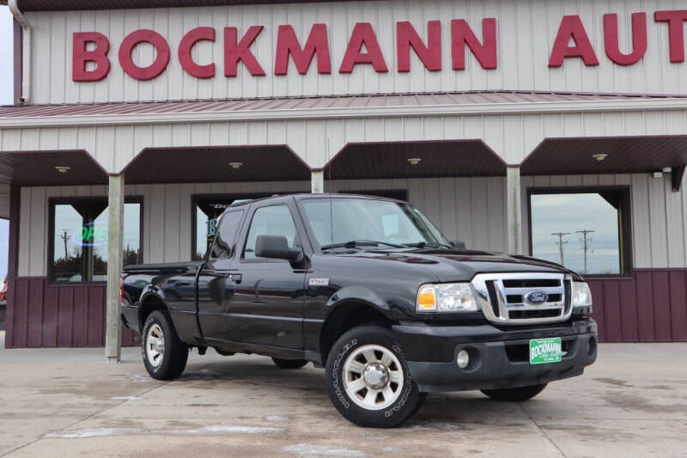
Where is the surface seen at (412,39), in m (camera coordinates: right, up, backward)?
(1.30, 3.55, -12.32)

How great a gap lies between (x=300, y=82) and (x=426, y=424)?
870 cm

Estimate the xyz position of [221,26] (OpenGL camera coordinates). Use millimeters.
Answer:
(-2352, 3923, -12688)

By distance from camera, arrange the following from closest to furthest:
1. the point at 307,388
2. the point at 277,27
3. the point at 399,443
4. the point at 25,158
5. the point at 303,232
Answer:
the point at 399,443
the point at 303,232
the point at 307,388
the point at 25,158
the point at 277,27

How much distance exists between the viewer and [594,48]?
1216 centimetres

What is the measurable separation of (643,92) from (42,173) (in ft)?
35.7

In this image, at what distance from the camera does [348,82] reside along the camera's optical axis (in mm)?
12352

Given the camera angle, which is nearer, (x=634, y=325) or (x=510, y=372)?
(x=510, y=372)

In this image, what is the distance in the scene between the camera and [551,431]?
4.77 metres

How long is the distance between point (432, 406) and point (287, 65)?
8338mm

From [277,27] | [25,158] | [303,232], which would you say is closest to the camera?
[303,232]

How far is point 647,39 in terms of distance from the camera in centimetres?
1205

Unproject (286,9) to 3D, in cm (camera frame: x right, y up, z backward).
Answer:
(-110, 424, -1263)

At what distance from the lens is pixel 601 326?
1166cm

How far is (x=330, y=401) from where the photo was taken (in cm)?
604

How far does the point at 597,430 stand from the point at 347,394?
73.3 inches

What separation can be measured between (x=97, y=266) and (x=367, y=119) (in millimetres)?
6731

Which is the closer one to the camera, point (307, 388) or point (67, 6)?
point (307, 388)

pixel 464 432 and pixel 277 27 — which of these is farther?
pixel 277 27

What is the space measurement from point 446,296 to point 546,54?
908cm

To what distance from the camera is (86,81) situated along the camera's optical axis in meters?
12.6

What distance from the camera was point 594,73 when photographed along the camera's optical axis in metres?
12.1

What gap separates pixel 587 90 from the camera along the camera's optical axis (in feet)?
39.6
